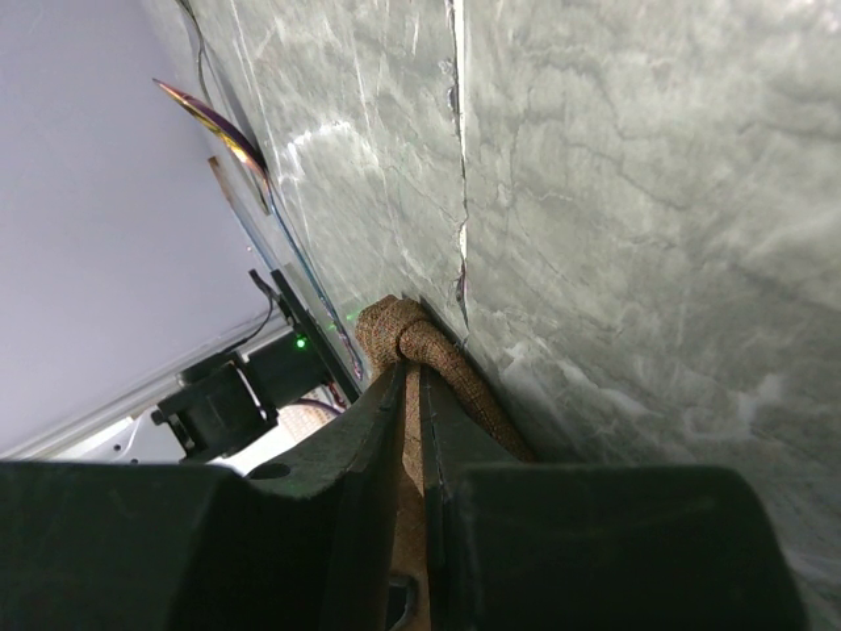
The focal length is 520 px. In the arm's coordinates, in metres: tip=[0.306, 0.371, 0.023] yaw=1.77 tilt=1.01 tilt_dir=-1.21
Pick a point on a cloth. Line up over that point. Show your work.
Cloth: at (410, 339)
Spot straight below the gripper: (412, 376)
Gap right in the image ≈ -0.004 m
Gap up in the image ≈ 0.013 m
Image right, in the arm's axes = (cos(yaw), sin(yaw)) = (cos(1.77), sin(1.77)) = (-0.198, 0.980)
Image up, in the arm's axes = (-sin(yaw), cos(yaw)) = (-0.980, -0.198)
Move = gap right × image right + gap up × image up = -0.004 × (-0.198, 0.980) + 0.013 × (-0.980, -0.198) = (-0.012, -0.006) m
Target = tip + move = (0.306, 0.371) + (-0.012, -0.006) = (0.294, 0.365) m
Length of the move = √((-0.012)² + (-0.006)²) = 0.013 m
Lined up to begin with (within 0.02 m)? 0.013 < 0.02, so yes
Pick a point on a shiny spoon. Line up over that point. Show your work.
Shiny spoon: at (210, 118)
Spot straight below the gripper: (412, 376)
Gap right in the image ≈ -0.180 m
Gap up in the image ≈ -0.024 m, ignoring height (the point only appears above the landing spot because of the viewpoint)
Image right, in the arm's axes = (cos(yaw), sin(yaw)) = (cos(1.77), sin(1.77)) = (-0.198, 0.980)
Image up, in the arm's axes = (-sin(yaw), cos(yaw)) = (-0.980, -0.198)
Move = gap right × image right + gap up × image up = -0.180 × (-0.198, 0.980) + (-0.024) × (-0.980, -0.198) = (0.059, -0.172) m
Target = tip + move = (0.306, 0.371) + (0.059, -0.172) = (0.365, 0.199) m
Length of the move = √(0.059² + (-0.172)²) = 0.182 m
Lined up to begin with (within 0.02 m)? 0.182 ≥ 0.02, so no
